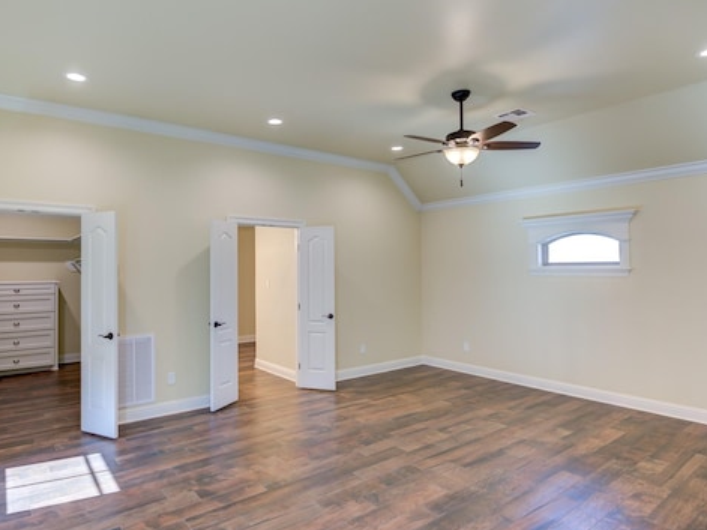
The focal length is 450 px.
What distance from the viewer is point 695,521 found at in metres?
3.07

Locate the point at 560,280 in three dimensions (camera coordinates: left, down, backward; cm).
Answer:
(-261, 19, -604)

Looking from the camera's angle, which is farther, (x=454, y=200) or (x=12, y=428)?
(x=454, y=200)

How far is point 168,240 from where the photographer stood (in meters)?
4.76

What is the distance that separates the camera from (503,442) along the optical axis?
4279 millimetres

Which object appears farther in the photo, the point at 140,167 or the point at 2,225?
the point at 2,225

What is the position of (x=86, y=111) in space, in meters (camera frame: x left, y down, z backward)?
(2.67, -1.53, -4.20)

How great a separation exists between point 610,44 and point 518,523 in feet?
10.9

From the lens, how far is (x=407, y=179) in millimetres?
7083

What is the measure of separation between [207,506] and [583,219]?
5.19 meters

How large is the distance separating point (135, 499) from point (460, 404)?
3.63 meters

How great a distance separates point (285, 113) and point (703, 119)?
12.9 feet

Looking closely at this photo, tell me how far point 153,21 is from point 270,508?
329cm

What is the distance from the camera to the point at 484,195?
6751mm

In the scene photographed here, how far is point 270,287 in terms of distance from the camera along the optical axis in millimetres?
6839

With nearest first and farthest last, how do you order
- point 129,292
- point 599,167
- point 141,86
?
point 141,86
point 129,292
point 599,167

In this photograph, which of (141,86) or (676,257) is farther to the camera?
(676,257)

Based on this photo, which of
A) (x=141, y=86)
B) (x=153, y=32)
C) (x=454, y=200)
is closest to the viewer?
(x=153, y=32)

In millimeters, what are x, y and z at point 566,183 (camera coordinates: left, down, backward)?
(-2639, -1019, -5929)

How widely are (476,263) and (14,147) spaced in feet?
19.4

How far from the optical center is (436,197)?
7.21 meters

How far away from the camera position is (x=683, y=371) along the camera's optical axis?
5115mm

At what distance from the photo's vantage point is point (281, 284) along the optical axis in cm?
662
